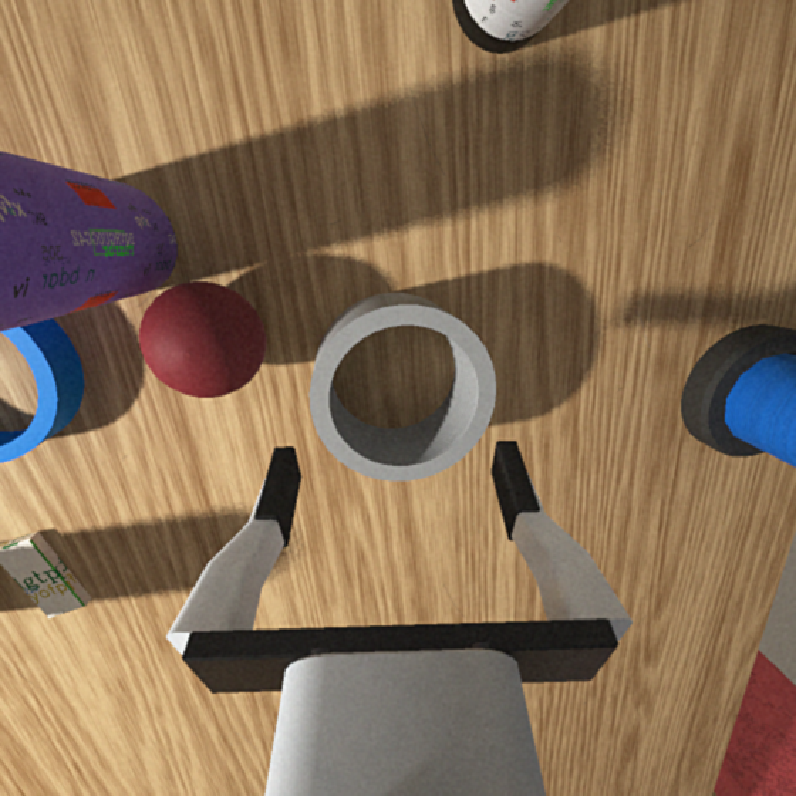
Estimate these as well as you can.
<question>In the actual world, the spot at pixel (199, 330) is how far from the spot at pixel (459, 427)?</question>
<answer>5.4 inches</answer>
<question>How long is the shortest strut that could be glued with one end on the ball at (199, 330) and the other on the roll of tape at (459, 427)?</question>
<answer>1.0 inches</answer>
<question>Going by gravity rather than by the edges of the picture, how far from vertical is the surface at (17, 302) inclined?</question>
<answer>0 deg</answer>
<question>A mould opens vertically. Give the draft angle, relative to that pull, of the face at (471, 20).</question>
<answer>0 deg</answer>
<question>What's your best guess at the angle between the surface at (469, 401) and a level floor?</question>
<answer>89 deg</answer>
